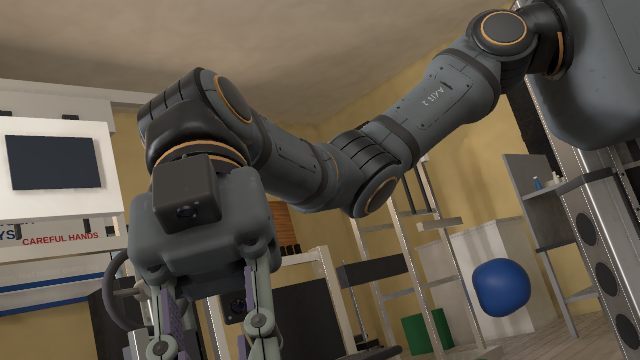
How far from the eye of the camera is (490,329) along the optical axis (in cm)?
651.3

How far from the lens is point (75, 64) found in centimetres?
563.4

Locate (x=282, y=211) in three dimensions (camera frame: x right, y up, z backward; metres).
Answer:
(-0.558, -0.469, -8.009)

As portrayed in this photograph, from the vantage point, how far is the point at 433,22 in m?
6.971

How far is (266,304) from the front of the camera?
0.888 ft

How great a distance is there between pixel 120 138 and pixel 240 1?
258.3 centimetres

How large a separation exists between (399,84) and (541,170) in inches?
117.24

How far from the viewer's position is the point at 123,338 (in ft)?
9.964

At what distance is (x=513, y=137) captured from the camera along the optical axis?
22.970 ft

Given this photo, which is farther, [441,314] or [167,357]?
[441,314]

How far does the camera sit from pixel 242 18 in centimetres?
567.5

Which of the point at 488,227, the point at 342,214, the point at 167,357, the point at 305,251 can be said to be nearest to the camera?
the point at 167,357

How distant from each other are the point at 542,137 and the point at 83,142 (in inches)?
216.63

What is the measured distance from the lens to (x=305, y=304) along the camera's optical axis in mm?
3889

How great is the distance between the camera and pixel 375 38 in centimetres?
695.0

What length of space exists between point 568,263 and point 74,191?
5.858 meters

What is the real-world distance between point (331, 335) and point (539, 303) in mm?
3582

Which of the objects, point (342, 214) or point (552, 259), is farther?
point (342, 214)

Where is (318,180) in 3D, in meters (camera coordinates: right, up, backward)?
(-0.002, -0.001, -0.537)

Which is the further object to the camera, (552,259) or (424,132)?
(552,259)

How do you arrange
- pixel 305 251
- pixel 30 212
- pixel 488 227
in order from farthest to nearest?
1. pixel 305 251
2. pixel 488 227
3. pixel 30 212

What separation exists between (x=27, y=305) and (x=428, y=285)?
392.8cm

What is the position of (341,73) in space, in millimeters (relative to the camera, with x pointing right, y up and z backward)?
(307, 1522, -7695)
